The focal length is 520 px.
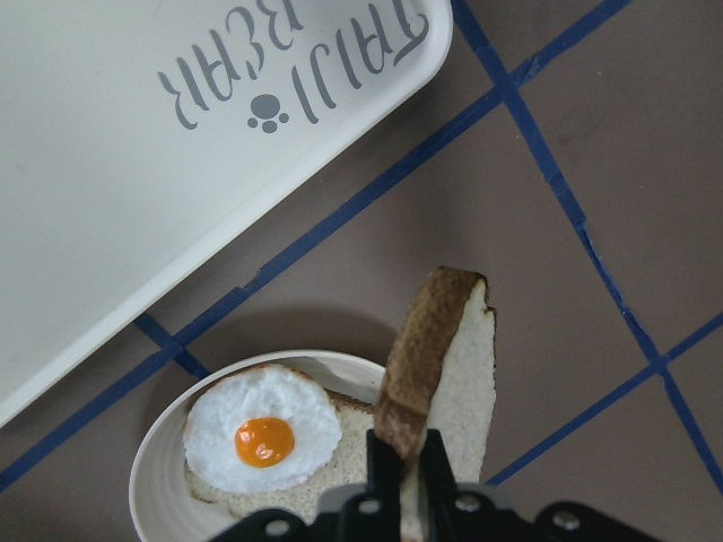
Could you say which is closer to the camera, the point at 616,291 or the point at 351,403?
the point at 351,403

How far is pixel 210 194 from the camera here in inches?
11.05

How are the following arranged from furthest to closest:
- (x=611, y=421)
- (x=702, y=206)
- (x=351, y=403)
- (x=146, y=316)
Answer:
(x=611, y=421), (x=702, y=206), (x=351, y=403), (x=146, y=316)

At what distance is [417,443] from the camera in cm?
14.1

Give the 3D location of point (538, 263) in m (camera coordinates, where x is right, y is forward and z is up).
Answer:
(0.110, 0.338, 0.003)

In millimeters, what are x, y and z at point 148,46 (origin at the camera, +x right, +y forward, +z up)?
(-106, 252, 107)

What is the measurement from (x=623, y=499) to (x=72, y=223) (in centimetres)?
45.3

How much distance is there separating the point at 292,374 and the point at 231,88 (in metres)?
0.16

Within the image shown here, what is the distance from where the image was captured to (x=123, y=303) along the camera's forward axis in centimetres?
29.0

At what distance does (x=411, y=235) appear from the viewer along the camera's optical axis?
31.4 centimetres

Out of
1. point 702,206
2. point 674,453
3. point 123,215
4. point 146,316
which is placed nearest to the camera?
point 123,215

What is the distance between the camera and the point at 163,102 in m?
0.26

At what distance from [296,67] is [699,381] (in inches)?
14.74

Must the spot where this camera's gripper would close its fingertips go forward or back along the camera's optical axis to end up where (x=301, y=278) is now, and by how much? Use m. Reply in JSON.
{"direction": "forward", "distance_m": 0.149}

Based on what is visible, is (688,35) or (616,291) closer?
(688,35)

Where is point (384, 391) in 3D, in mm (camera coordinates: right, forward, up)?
(5, 148, -35)

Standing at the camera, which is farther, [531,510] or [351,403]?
[531,510]

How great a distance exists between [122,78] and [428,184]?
0.17 m

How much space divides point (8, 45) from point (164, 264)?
12.5cm

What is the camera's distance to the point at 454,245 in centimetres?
32.2

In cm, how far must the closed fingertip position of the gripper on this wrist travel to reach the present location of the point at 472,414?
4.2

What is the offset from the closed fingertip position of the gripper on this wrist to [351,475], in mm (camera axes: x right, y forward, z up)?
(-21, 177, -74)

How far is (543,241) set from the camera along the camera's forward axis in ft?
1.09

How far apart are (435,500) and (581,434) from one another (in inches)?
12.62

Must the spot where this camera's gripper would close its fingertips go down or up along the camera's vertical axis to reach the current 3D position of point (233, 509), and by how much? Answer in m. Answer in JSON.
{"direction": "down", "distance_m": 0.094}

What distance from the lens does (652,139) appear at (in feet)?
1.06

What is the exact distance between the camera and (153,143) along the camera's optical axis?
0.877 feet
